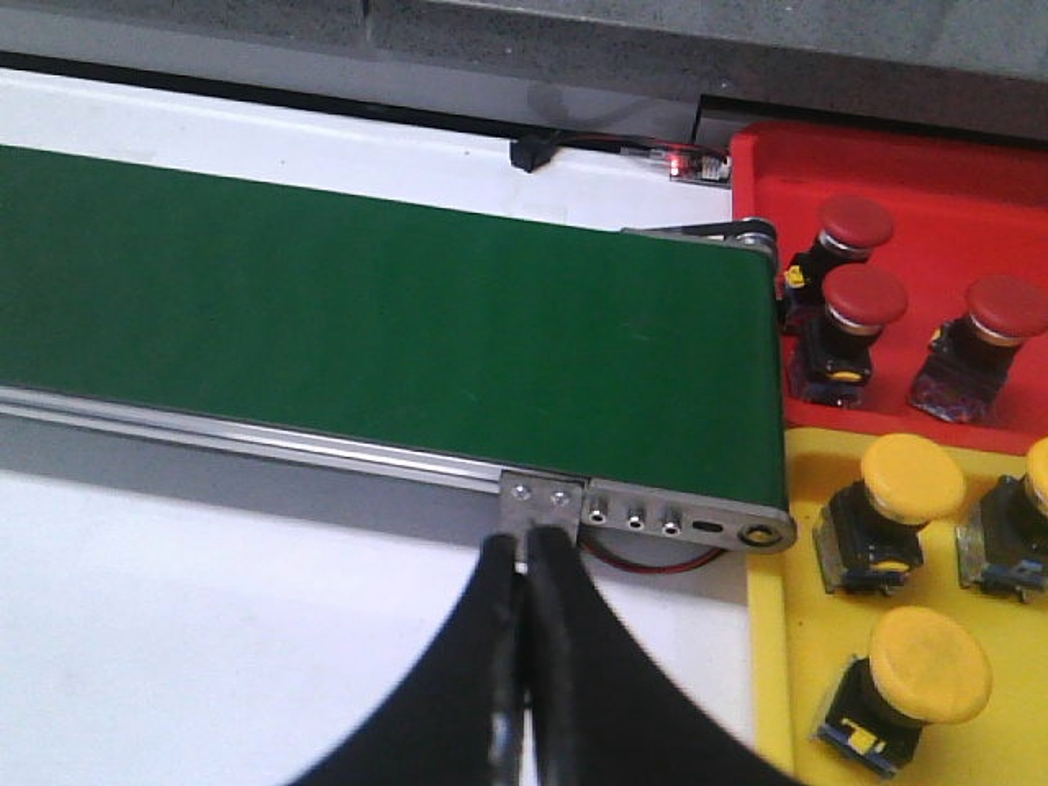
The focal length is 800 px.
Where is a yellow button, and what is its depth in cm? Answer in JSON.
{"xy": [929, 670], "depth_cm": 25.8}
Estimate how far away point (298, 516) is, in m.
0.373
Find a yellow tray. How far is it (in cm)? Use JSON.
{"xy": [806, 629], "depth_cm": 34.2}
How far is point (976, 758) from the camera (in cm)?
31.2
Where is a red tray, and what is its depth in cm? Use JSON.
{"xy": [966, 203], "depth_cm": 53.5}
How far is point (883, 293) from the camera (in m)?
0.369
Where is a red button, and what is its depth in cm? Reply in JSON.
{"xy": [857, 221], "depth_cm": 40.3}
